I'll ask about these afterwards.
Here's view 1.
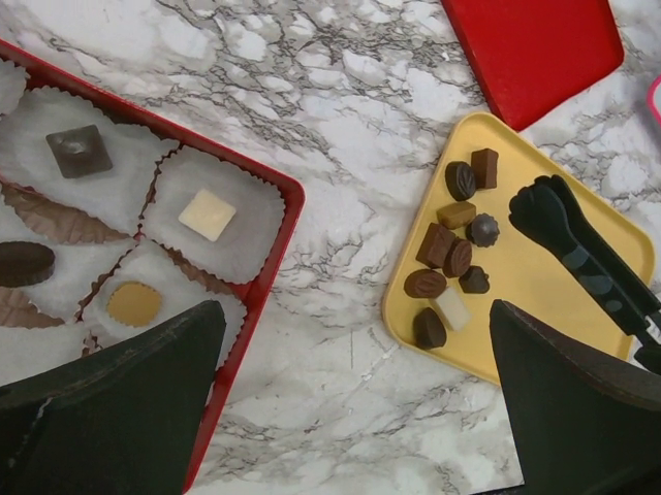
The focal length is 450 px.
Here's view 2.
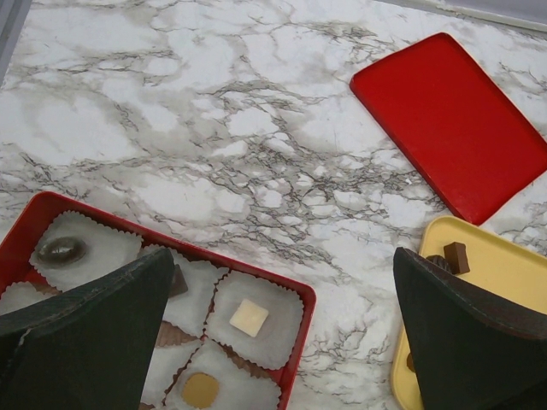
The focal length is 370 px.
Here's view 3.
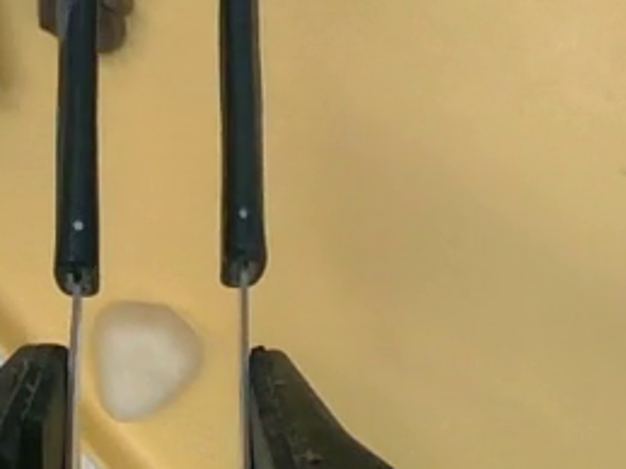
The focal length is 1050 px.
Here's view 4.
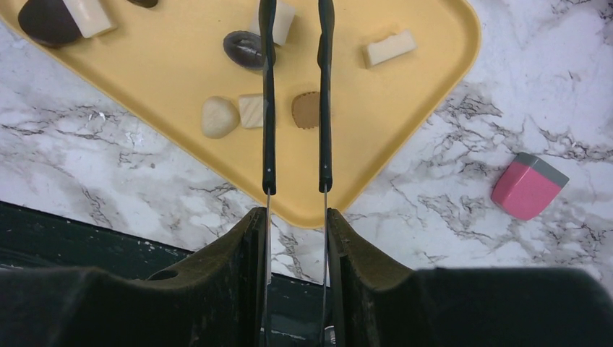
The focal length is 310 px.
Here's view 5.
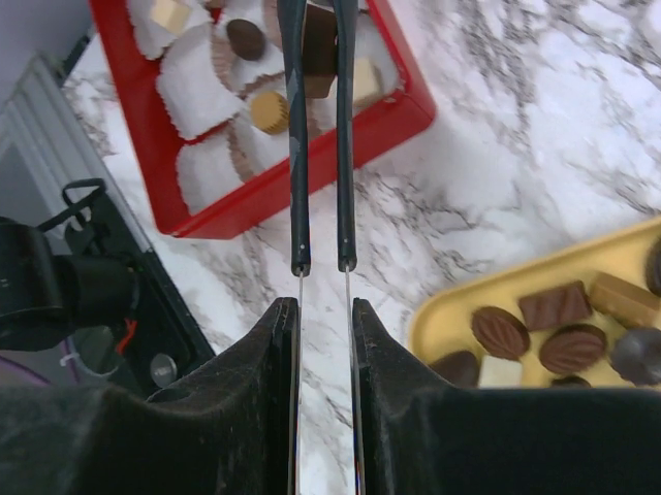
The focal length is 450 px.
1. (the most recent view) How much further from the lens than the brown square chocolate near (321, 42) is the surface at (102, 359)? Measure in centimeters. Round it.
The surface at (102, 359) is farther by 27cm.
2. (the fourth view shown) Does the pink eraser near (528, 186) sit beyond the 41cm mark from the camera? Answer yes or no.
No
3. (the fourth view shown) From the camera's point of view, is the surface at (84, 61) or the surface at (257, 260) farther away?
The surface at (84, 61) is the more distant one.
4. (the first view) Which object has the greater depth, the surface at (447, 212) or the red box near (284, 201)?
The surface at (447, 212), I'd say.
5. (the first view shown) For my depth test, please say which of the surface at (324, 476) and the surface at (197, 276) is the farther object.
The surface at (324, 476) is deeper.
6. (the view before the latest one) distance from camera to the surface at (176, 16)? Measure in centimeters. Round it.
I'd estimate 23cm.
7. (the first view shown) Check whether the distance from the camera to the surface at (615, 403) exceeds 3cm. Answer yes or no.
Yes
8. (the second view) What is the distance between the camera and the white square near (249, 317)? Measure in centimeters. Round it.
34cm or so.
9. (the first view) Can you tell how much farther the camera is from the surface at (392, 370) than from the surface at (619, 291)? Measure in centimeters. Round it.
Estimated 10cm.
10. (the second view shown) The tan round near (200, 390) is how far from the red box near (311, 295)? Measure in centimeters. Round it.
It comes to 12cm.
